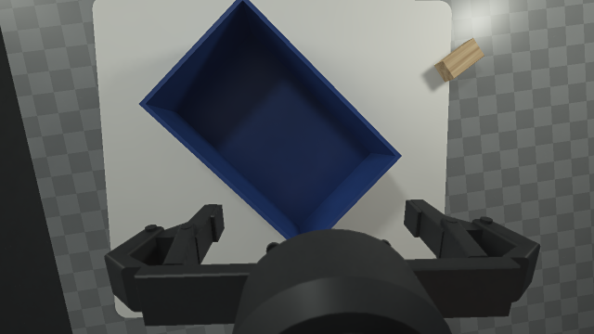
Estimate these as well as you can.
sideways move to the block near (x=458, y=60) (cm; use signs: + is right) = +20.8
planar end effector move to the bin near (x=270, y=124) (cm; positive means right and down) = -4.2, -1.8
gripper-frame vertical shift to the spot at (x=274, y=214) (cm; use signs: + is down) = +8.0
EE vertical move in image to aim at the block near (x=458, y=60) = up
